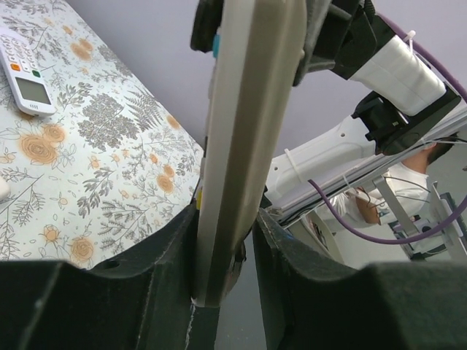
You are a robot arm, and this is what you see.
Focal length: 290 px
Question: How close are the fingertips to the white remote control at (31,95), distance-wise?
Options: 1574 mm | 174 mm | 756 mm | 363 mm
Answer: 363 mm

